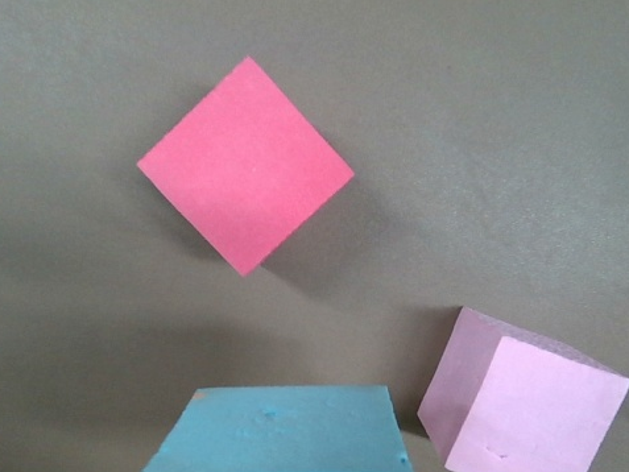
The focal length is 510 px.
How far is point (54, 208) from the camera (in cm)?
25.1
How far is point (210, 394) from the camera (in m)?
0.160
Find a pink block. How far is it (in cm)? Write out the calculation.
Location: (517, 413)
Opposite edges: (434, 375), (599, 446)
Size in the image = sqrt((599 - 434)**2 + (446 - 375)**2) = 180 px
Actual size ~ 7.9 cm
Distance from the camera = focal length * actual size / size in the image = 510 * 7.9 / 180 = 22.4 cm
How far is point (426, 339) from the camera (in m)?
0.267
